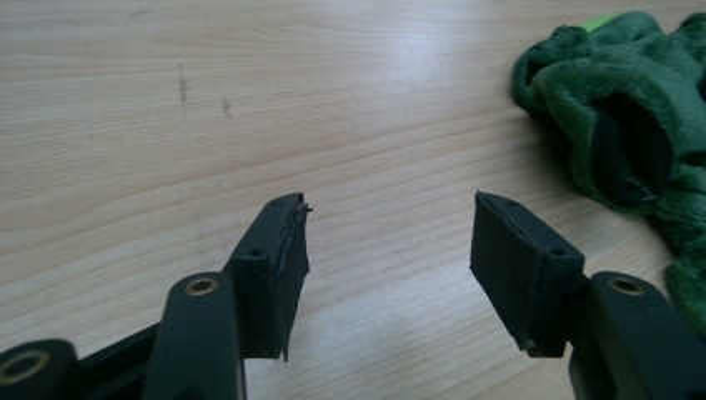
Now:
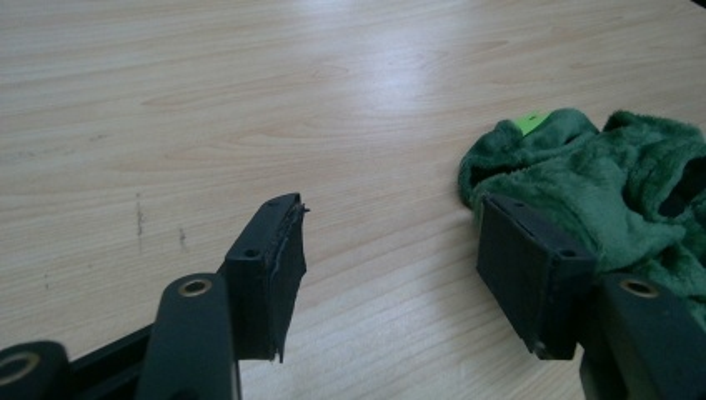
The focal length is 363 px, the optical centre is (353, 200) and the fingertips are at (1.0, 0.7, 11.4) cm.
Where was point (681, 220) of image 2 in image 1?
out of view
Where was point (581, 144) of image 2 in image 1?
[654, 38]
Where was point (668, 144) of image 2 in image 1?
out of view
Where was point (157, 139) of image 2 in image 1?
[199, 19]
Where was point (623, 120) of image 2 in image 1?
[702, 18]
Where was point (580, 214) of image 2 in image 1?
[659, 89]
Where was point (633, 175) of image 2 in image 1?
out of view
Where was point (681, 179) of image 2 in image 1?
out of view
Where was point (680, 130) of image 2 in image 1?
out of view
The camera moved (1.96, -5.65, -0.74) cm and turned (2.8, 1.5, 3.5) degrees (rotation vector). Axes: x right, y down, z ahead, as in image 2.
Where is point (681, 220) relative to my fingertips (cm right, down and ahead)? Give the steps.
Match in image 1: out of view, so can't triangulate
Estimated depth ≈ 20.3 cm
Right of the camera ≈ 18.6 cm
Down from the camera ≈ 1.2 cm
From the fingertips = (right, down, depth) - fingertips = (18.6, 1.2, 20.3) - (1.0, 0.7, 11.4) = (17.6, 0.5, 8.9) cm
Between the fingers? no
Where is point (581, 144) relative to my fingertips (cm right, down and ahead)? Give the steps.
Match in image 1: (654, 38)
Lens distortion: small
Corrected for the turn = (654, 38) rotated by (-2.8, -1.5, -3.5) degrees = (623, 45)
Shift in y = 45 - 144 = -99 px
Pixels from centre = 45 - 200 = -155 px
Depth = (focal length · move down - pixels from centre · move ahead) / shift = (363 · (-5.65) - (-155) · (-0.74)) / (-99) = (-2050.95 - 114.7) / (-99) = -2165.65 / (-99) = 21.9 cm
Right of the camera ≈ 14.0 cm
Down from the camera ≈ -3.4 cm
From the fingertips = (right, down, depth) - fingertips = (14.0, -3.4, 21.9) - (1.0, 0.7, 11.4) = (13.0, -4.1, 10.5) cm
Between the fingers? no
